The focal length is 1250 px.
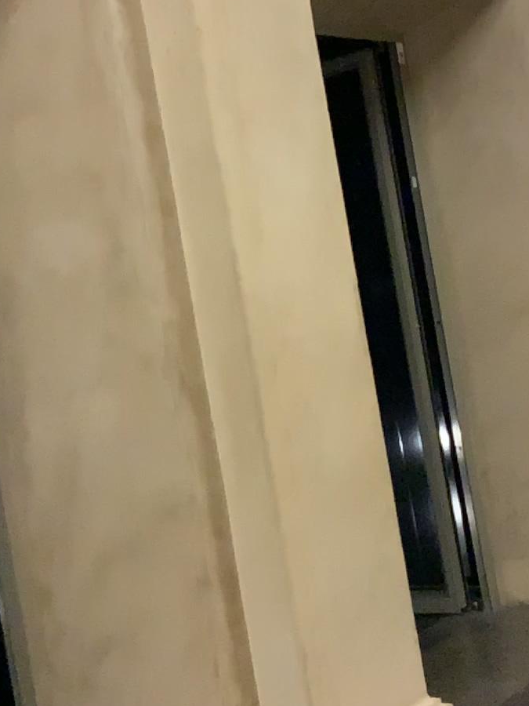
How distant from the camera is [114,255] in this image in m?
3.32

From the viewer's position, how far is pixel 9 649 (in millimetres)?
3574

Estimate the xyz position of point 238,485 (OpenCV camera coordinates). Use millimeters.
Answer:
(-67, 340, 3267)

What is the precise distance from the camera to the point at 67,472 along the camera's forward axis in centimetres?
344

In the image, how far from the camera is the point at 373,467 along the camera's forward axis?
3561mm

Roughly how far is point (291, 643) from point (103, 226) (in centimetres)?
120

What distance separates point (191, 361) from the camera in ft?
10.8

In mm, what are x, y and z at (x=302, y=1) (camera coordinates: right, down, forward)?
(110, -1007, 3561)

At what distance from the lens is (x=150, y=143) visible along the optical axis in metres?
3.27

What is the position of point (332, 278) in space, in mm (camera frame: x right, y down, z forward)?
(193, -211, 3547)

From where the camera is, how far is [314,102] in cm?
357

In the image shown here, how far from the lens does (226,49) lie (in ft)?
10.9

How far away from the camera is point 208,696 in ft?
11.0
